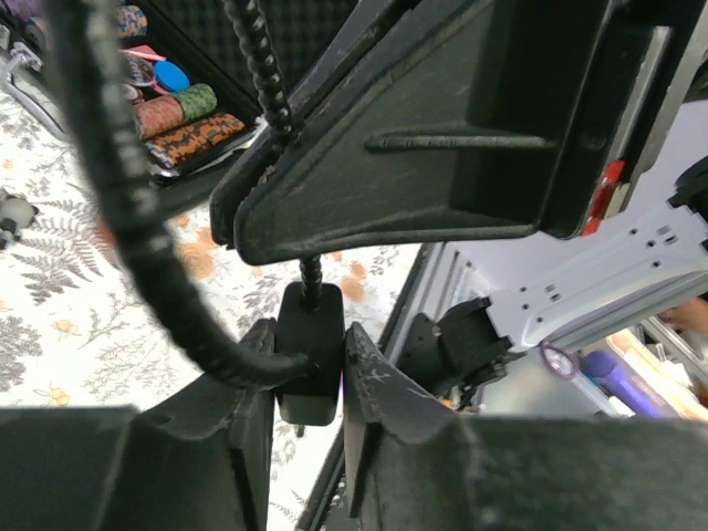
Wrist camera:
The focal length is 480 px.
deeper of the key at (8, 218) and the spot at (620, 58): The key at (8, 218)
the spot at (433, 56) camera range: 100 millimetres
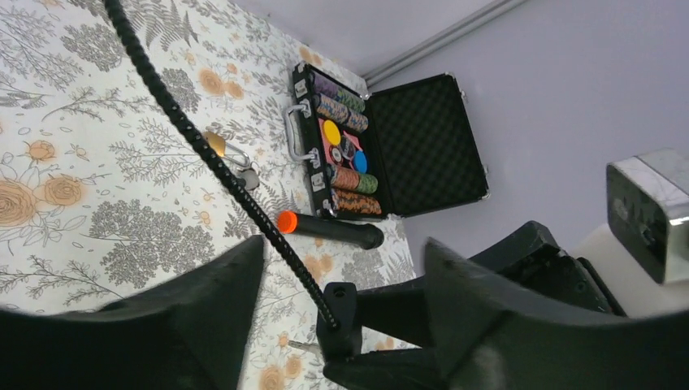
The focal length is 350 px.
deeper of the spot at (448, 284) and the orange cap at (287, 222): The orange cap at (287, 222)
the black block at (340, 318) camera range: 169 millimetres
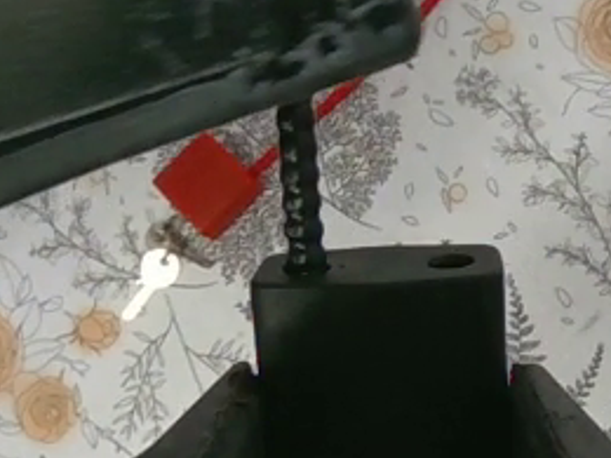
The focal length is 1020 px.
deeper of the spot at (607, 238) and the small black lock block at (379, 369): The spot at (607, 238)
the spot at (363, 104) camera range: 420 millimetres
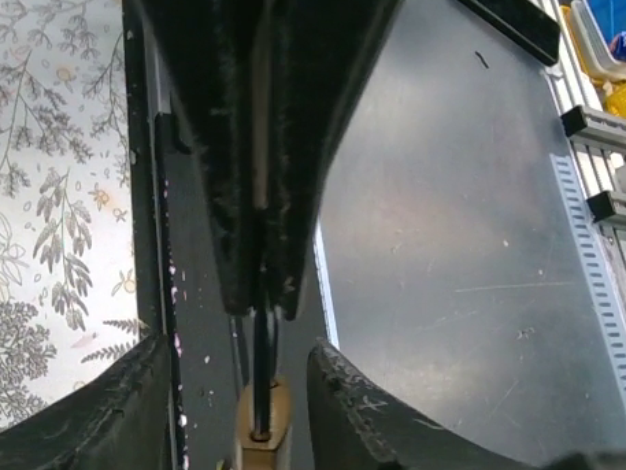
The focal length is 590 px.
deeper of the brass lock at (265, 467) and the spot at (143, 254): The spot at (143, 254)
the spot at (371, 254) camera range: 496 millimetres
